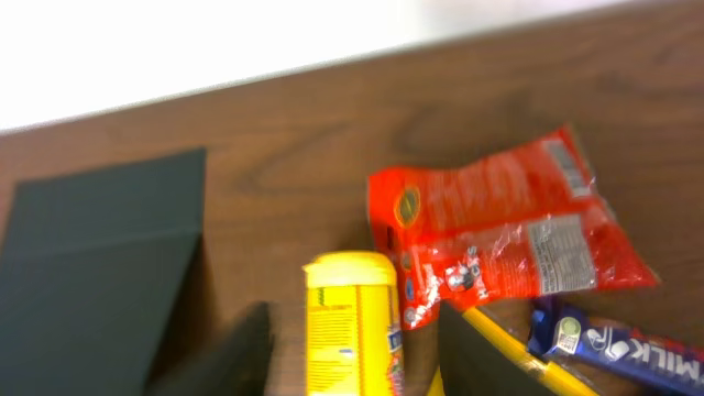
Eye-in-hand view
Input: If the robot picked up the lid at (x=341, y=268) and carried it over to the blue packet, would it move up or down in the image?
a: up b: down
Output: b
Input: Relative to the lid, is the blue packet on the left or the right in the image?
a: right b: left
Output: a
